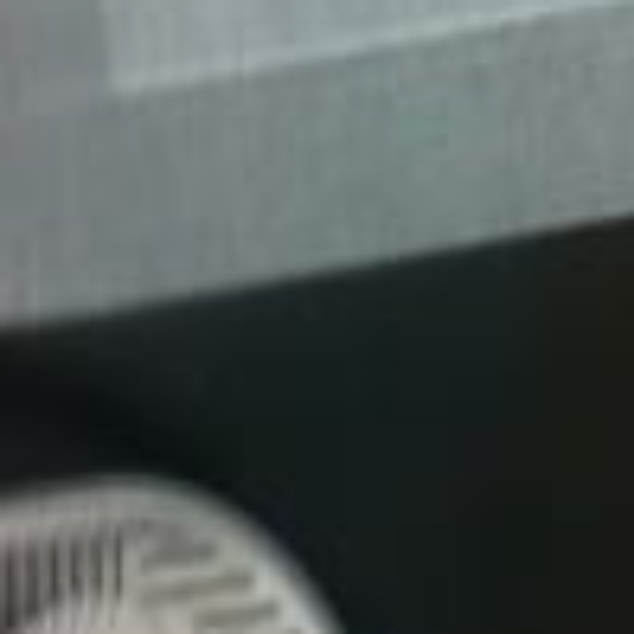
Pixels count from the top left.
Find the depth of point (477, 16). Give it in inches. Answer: approximately 17.8 in
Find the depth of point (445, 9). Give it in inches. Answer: approximately 17.8 in
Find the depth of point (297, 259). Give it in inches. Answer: approximately 17.7 in
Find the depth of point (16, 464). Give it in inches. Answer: approximately 17.6 in
